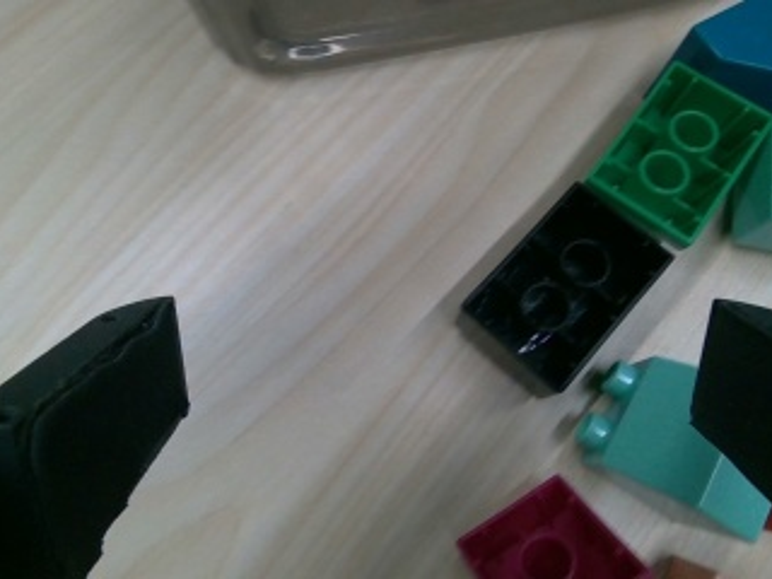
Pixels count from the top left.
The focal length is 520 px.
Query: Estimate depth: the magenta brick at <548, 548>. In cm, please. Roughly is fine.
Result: 12
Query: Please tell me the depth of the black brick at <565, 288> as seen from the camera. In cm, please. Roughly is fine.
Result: 14
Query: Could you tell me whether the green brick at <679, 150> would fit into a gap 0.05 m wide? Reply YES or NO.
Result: YES
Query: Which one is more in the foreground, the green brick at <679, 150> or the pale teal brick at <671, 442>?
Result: pale teal brick
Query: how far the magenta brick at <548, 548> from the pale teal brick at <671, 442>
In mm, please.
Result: 37
